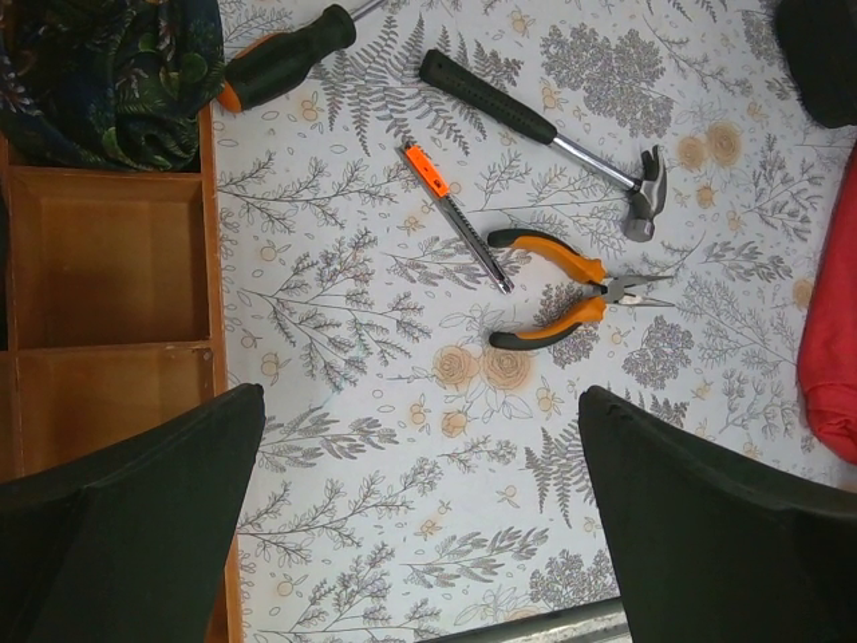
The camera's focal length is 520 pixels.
Query: With pixel x growing to the right, is the x of the hammer at pixel (x=442, y=73) minus the x of the black-handled screwdriver at pixel (x=277, y=60) positive or negative?
Result: positive
Query: In a pixel editor, which arrow, left or right, would you hold to drag a marker placed on the black-handled screwdriver at pixel (x=277, y=60) over to the hammer at pixel (x=442, y=73)?
Result: right
Query: If this photo were rotated 90 degrees counterclockwise, would the dark patterned cloth at pixel (x=109, y=81) end up nearer the bottom or top?
Result: bottom
Query: Which half of the photo, left or right, would you crop off to keep the part of the dark patterned cloth at pixel (x=109, y=81)?
Result: right
